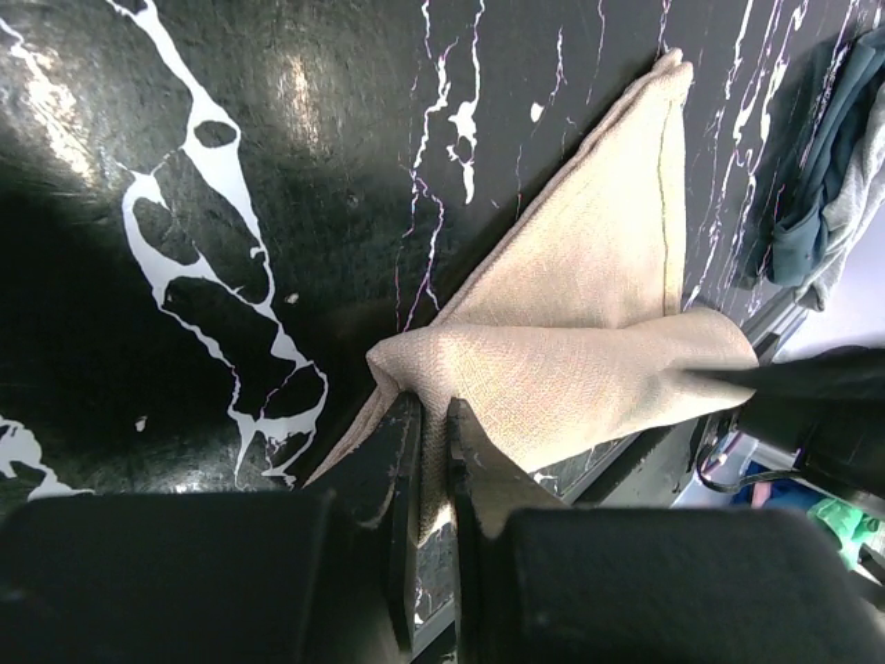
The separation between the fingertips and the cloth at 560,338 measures 5.6 cm.
